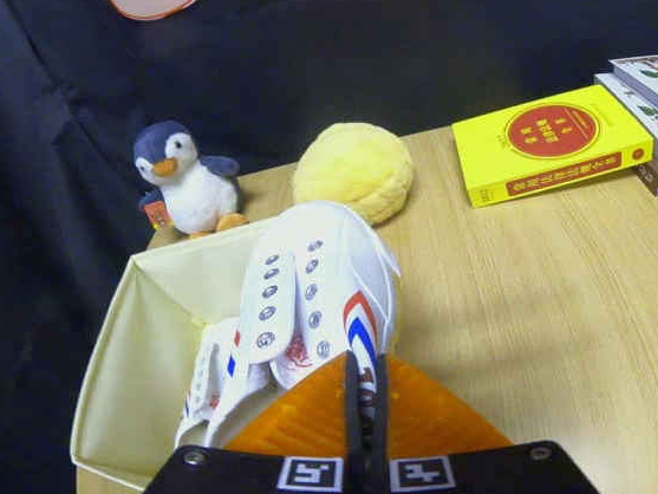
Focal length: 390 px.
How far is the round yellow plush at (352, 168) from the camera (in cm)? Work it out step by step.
Physical size ≈ 15.0 cm
Endpoints: (303, 155), (411, 185)
Apparent size = √((411 − 303)² + (185 − 155)²) = 112 px
Depth = focal length × physical size / apparent size = 390 × 15.0 / 112 = 52.2 cm
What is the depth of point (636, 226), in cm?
40.2
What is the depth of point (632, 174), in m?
0.474
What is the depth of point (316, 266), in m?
0.176
